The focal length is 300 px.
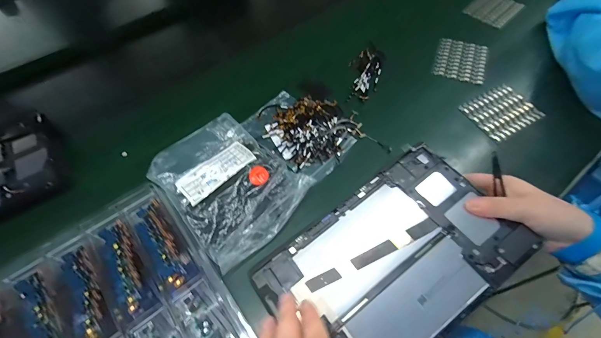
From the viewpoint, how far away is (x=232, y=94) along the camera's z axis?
1878 millimetres

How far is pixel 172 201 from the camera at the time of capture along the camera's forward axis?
0.357 meters

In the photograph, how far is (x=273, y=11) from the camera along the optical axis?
158.4cm

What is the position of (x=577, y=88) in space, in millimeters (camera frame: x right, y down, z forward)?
(407, -119, 441)

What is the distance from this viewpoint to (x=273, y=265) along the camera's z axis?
1.008 feet

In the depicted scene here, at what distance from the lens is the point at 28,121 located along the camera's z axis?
443 mm

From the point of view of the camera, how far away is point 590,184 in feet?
1.812

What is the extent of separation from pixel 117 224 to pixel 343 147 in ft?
0.967

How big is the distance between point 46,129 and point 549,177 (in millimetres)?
724

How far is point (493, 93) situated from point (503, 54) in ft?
0.345

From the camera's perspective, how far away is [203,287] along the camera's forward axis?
305mm

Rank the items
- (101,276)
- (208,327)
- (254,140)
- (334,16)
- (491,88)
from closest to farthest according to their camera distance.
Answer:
(208,327) → (101,276) → (254,140) → (491,88) → (334,16)

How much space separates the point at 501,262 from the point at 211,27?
1.713 meters

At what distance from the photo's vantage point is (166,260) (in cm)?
32.1

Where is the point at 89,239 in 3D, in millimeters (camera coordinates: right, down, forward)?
(-235, 79, 334)

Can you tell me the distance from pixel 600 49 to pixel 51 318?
0.737 m

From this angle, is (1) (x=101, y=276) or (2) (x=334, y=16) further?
(2) (x=334, y=16)

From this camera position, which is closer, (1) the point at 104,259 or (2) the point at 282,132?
(1) the point at 104,259

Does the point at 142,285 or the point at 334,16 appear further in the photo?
the point at 334,16

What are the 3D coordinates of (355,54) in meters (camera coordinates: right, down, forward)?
(0.102, -0.211, 0.551)

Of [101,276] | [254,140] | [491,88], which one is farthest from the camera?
[491,88]

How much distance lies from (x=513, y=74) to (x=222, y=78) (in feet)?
5.362

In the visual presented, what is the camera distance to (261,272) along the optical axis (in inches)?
12.01
